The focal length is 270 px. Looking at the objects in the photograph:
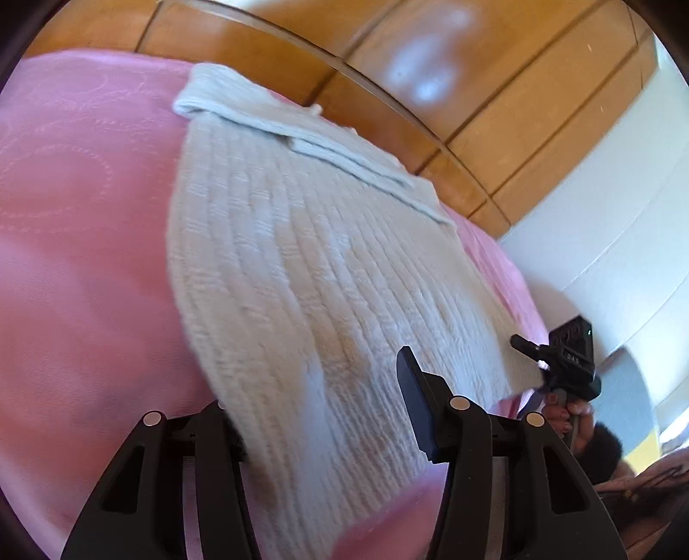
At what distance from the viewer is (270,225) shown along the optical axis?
166 mm

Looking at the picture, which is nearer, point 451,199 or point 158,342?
point 158,342

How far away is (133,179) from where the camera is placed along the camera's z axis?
0.416 feet

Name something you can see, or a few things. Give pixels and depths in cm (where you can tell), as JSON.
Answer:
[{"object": "layered band", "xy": [301, 129]}, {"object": "grey knit sweater", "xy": [310, 267], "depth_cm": 16.5}]

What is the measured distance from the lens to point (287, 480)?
8.4 centimetres

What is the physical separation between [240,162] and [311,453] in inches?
7.95

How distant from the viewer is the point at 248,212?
0.531 ft

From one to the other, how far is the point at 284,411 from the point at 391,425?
0.219 feet

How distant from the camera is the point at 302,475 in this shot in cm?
9.0

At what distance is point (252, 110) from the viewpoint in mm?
231

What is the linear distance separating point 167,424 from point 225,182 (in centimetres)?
15.5

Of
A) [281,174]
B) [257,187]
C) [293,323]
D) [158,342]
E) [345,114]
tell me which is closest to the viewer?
[158,342]

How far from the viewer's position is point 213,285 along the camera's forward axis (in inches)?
4.54

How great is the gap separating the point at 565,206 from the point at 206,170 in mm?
1447

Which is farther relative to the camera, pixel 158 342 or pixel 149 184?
pixel 149 184

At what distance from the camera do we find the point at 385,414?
135 millimetres

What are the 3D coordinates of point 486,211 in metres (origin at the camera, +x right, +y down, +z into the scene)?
(0.620, -0.330, 0.995)

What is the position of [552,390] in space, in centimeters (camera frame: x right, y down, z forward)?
(28.7, 14.1, 26.0)
